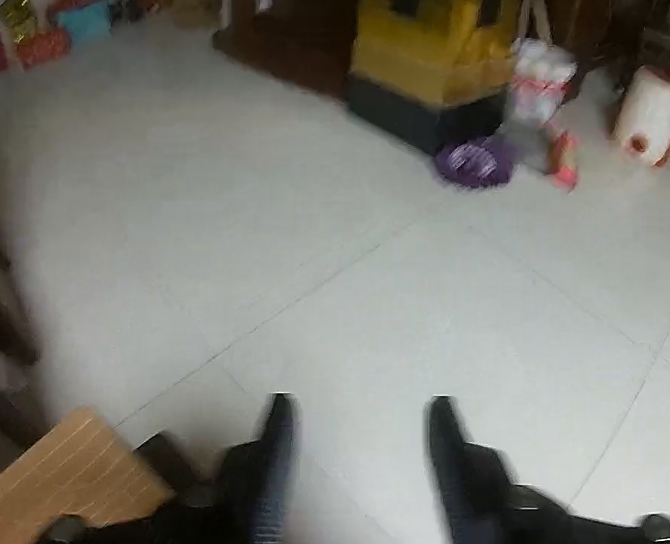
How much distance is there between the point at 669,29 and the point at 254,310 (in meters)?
2.61

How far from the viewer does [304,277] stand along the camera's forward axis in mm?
1246

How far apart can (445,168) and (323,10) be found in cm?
129.1

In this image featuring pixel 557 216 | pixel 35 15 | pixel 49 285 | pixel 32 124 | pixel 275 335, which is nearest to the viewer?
pixel 275 335

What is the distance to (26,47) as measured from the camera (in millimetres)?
2783

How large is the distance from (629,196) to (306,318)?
1372 mm

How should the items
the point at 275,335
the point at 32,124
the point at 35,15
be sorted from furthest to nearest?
the point at 35,15 → the point at 32,124 → the point at 275,335

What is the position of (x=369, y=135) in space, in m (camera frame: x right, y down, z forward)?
(0.131, -0.538, 1.770)

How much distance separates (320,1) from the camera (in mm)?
2262

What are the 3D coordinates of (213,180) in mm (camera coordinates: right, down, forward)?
(-425, -320, 1566)

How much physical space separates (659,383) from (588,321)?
275 millimetres

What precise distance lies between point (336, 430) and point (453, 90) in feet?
3.94

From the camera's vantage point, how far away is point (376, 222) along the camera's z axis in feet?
4.60

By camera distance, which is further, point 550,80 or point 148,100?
point 148,100

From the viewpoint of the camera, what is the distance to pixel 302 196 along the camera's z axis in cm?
148.8

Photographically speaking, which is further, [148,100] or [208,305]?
[148,100]

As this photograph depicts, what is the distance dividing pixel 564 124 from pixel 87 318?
2109 millimetres

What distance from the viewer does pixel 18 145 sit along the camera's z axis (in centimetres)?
187.2

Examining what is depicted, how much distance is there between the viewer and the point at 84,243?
1.36 m

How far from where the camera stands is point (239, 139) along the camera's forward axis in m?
1.75

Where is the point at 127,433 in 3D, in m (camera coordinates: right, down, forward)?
(-0.470, 0.357, 0.923)

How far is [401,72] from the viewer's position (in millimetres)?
1564
